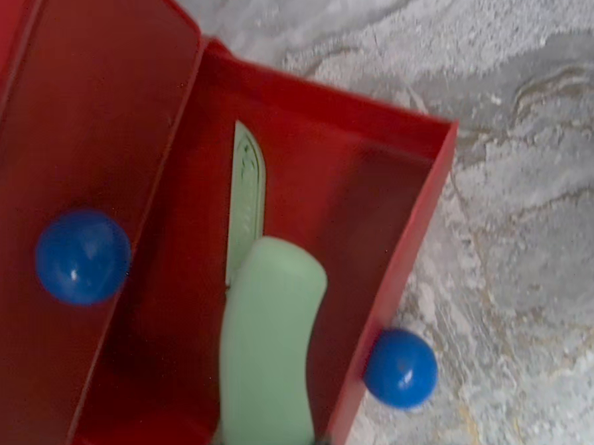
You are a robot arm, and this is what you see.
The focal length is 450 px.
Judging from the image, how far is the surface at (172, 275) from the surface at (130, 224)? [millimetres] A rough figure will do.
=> 88 millimeters
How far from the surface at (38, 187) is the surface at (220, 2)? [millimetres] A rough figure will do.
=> 187 millimeters
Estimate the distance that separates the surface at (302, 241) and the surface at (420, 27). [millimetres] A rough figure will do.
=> 120 millimeters
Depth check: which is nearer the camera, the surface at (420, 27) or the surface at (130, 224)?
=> The surface at (130, 224)
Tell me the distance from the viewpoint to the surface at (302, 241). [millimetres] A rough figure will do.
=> 241 millimeters
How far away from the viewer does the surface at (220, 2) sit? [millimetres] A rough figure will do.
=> 278 millimeters
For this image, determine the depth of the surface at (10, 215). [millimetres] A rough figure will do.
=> 131 millimeters
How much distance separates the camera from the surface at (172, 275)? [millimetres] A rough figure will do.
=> 264 millimeters
